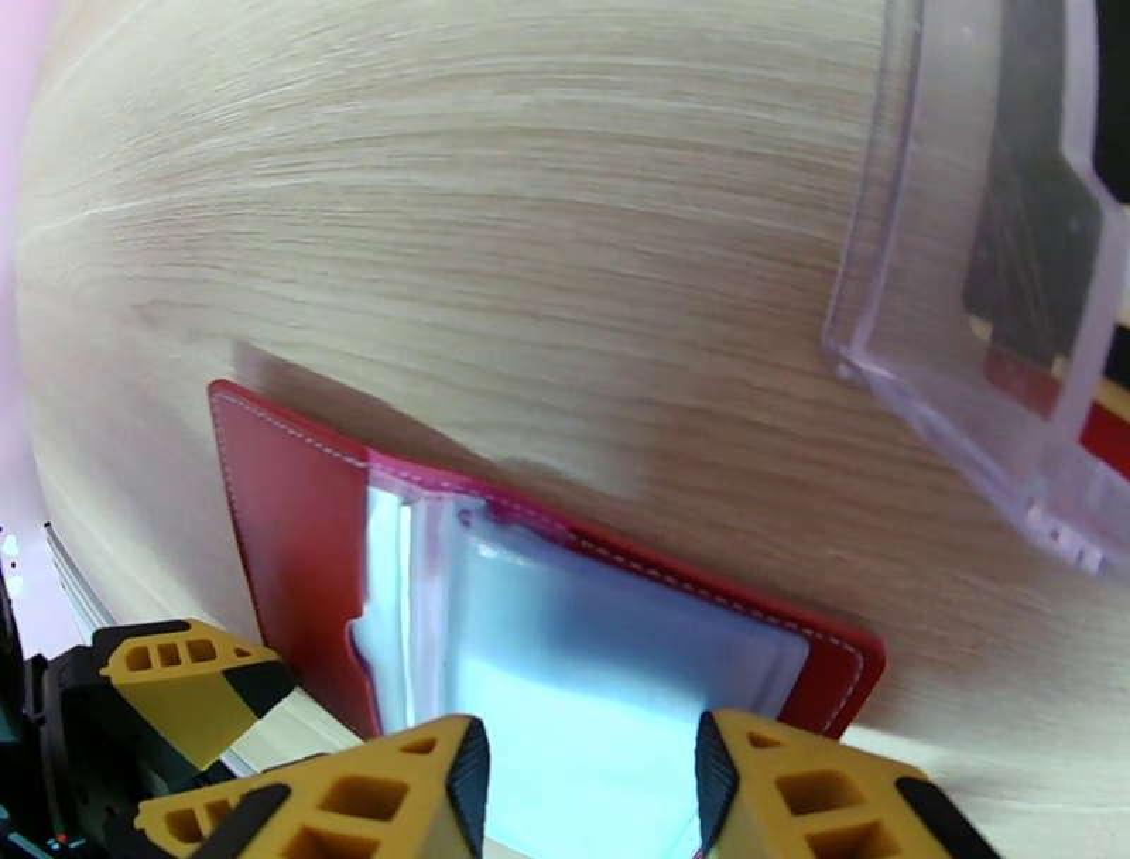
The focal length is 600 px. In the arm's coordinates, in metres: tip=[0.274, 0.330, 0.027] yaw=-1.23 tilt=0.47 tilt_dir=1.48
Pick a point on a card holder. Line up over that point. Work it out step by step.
Card holder: at (417, 592)
Where the gripper would land: (627, 694)
Error right in the image: about -0.046 m
Error up in the image: about 0.010 m
Image right, in the arm's axes = (cos(yaw), sin(yaw)) = (cos(-1.23), sin(-1.23)) = (0.334, -0.942)
Image up, in the arm's axes = (-sin(yaw), cos(yaw)) = (0.942, 0.334)
Move = error right * image right + error up * image up = -0.046 * (0.334, -0.942) + 0.010 * (0.942, 0.334) = (-0.006, 0.047) m
Goal = tip + move = (0.274, 0.330) + (-0.006, 0.047) = (0.268, 0.377) m
Length of the move = sqrt((-0.006)^2 + 0.047^2) = 0.047 m
Already lined up (within 0.02 m)? 0.047 >= 0.02, so no
